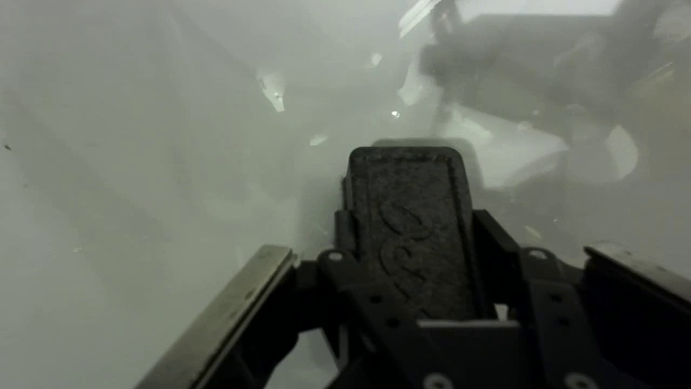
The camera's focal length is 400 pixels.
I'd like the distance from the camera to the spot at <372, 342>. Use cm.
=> 8.3 cm
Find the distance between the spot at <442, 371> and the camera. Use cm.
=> 7.2 cm
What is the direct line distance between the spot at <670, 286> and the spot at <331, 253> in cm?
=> 9.3 cm
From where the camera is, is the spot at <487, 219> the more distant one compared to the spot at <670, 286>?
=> Yep
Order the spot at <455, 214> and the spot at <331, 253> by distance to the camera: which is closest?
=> The spot at <331, 253>
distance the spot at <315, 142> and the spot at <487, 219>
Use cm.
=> 9.9 cm
